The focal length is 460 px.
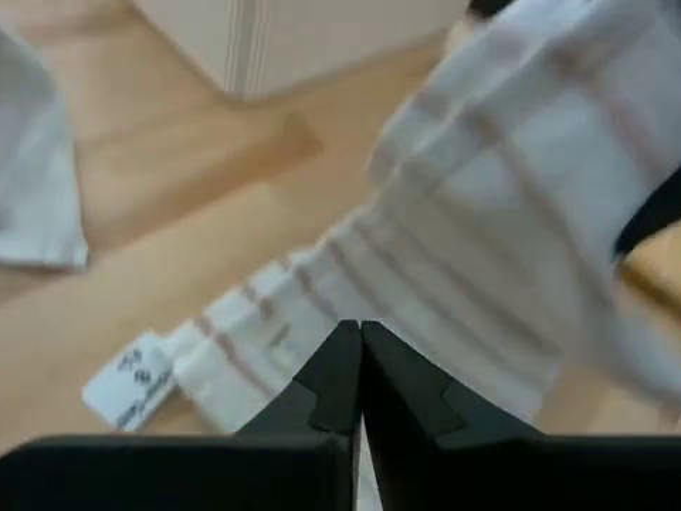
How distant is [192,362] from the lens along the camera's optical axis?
24.7 centimetres

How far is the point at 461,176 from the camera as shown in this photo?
15.9 cm

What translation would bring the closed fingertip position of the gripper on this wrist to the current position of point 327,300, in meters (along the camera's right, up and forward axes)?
(-0.014, -0.008, 0.181)

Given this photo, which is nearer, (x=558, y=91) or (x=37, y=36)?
(x=558, y=91)

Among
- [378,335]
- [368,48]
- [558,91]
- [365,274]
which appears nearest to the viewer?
[378,335]

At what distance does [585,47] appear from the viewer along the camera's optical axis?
0.484ft

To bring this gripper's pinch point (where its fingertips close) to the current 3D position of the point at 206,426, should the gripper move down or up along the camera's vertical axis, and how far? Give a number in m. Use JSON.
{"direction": "down", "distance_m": 0.070}

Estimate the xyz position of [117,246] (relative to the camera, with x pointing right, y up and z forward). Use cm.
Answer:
(-14.0, 0.6, 28.0)

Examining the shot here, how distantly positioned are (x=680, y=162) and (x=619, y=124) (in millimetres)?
23

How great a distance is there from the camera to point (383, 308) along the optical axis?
29.2 cm

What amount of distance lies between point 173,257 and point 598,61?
24.1cm

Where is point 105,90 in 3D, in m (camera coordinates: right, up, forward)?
(-0.183, 0.129, 0.348)

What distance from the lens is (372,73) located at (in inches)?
18.18

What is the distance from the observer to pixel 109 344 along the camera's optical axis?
24.6 centimetres

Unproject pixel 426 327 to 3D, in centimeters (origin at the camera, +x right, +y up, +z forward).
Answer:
(5.3, -4.5, 28.8)

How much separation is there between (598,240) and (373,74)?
0.36 meters

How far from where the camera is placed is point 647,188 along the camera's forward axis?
0.15 m

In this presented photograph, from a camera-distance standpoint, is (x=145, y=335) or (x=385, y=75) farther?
(x=385, y=75)

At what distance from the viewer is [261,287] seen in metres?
0.29

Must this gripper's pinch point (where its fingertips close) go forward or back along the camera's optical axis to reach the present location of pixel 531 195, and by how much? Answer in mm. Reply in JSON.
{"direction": "forward", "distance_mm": 45}

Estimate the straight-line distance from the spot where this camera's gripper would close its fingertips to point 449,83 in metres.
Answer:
0.10

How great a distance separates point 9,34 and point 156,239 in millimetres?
159

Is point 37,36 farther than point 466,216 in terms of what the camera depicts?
Yes

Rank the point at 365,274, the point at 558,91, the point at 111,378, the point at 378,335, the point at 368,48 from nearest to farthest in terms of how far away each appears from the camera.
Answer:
the point at 378,335, the point at 558,91, the point at 111,378, the point at 365,274, the point at 368,48

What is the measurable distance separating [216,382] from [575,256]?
0.18 meters

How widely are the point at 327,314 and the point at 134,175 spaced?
0.542ft

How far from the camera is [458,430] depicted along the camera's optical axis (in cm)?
5.9
